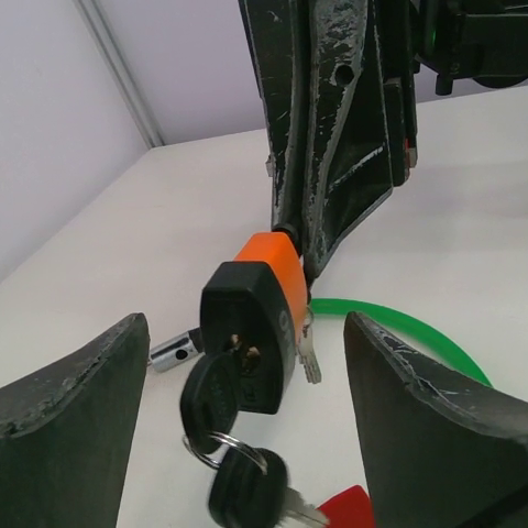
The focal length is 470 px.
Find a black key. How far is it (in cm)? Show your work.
Position in the image: (210, 389)
Edge pixels: (206, 453), (211, 354)
Apparent size = √((211 − 206)² + (453 − 354)²) = 99 px
True size ≈ 2.4 cm
Distance = focal length × true size / apparent size = 470 × 2.4 / 99 = 11.4 cm
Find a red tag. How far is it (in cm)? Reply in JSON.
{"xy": [345, 508], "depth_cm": 24.9}
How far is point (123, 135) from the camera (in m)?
0.893
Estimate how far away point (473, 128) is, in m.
0.559
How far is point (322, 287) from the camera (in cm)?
42.4
